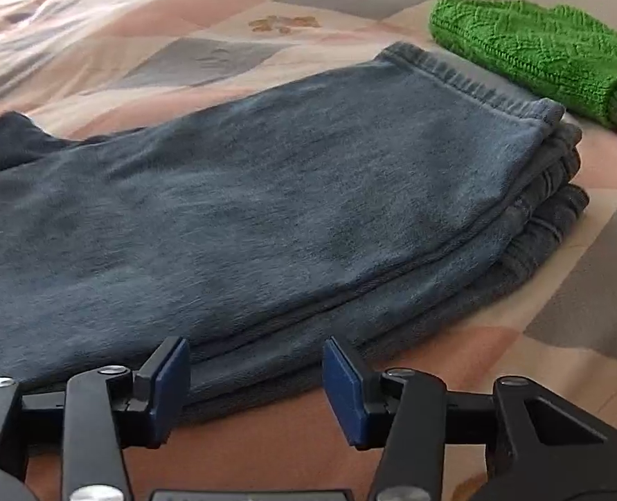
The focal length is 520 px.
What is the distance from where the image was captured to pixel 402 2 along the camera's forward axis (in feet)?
2.000

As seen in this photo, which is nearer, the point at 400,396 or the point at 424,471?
the point at 424,471

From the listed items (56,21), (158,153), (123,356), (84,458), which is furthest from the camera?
(56,21)

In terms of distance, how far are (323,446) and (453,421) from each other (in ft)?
0.327

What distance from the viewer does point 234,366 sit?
18.6 cm

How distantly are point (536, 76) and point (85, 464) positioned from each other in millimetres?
450

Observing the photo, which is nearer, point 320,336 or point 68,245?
point 320,336

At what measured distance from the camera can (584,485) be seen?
0.195 feet

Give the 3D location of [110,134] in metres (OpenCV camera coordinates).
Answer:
(-0.133, -0.078, 0.325)

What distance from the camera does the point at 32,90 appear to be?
1.542ft

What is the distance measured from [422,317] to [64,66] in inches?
19.07

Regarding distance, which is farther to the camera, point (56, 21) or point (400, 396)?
point (56, 21)

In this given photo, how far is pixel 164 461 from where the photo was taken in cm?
16.8

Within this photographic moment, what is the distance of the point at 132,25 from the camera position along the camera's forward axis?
543 millimetres

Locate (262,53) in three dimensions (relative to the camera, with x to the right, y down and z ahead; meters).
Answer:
(-0.042, -0.190, 0.473)

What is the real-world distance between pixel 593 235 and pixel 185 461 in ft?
0.751

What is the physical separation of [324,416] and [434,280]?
0.073 metres

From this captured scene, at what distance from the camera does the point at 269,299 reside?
0.205 meters

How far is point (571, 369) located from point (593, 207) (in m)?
0.117

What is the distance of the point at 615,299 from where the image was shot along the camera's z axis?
220 millimetres

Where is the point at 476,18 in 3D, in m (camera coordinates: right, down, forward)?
(0.179, -0.237, 0.478)

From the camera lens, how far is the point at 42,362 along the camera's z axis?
180 millimetres

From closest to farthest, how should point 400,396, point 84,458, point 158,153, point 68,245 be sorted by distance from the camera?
point 84,458, point 400,396, point 68,245, point 158,153
